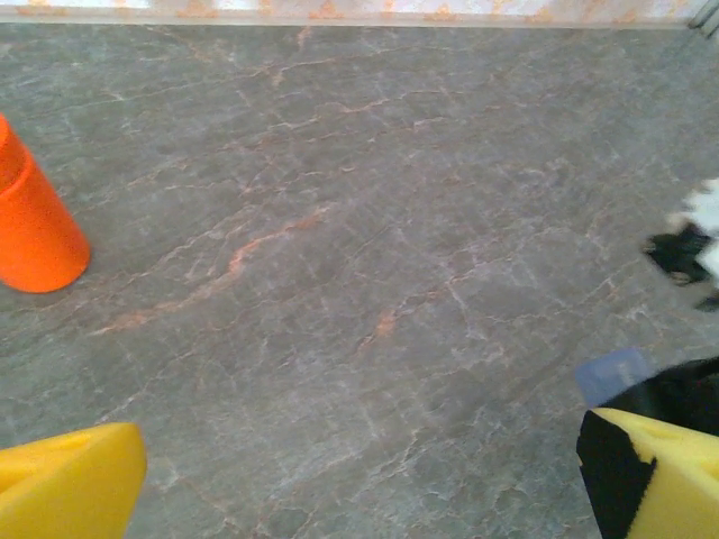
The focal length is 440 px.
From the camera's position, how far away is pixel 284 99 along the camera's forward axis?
1.320ft

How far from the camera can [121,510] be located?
8.4cm

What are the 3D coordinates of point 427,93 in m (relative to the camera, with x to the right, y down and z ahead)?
(0.073, -0.177, 0.440)

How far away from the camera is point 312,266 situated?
321mm

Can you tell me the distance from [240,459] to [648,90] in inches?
22.80

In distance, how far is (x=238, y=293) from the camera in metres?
0.301

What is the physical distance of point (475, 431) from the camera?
0.281 metres

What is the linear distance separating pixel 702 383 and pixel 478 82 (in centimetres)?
38.3

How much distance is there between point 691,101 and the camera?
0.513 metres

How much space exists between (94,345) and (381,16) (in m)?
0.459

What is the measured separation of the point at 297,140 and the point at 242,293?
0.497 feet

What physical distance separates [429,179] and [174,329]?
23.7 centimetres

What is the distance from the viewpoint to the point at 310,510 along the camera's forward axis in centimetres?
24.4

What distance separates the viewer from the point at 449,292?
0.329m

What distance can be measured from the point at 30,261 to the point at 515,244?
0.336 meters

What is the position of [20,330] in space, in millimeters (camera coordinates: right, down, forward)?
(-202, 37, 266)

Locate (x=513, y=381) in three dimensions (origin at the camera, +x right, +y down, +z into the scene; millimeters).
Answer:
(110, 76, 302)

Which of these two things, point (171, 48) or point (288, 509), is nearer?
point (288, 509)

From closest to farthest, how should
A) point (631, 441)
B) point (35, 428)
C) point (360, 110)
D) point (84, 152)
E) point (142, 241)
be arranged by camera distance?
point (631, 441) → point (35, 428) → point (142, 241) → point (84, 152) → point (360, 110)

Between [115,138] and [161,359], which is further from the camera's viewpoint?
[115,138]

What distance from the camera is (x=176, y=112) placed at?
1.224 ft

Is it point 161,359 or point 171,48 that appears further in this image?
point 171,48

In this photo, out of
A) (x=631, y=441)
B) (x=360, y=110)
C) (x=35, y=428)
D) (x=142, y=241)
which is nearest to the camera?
(x=631, y=441)
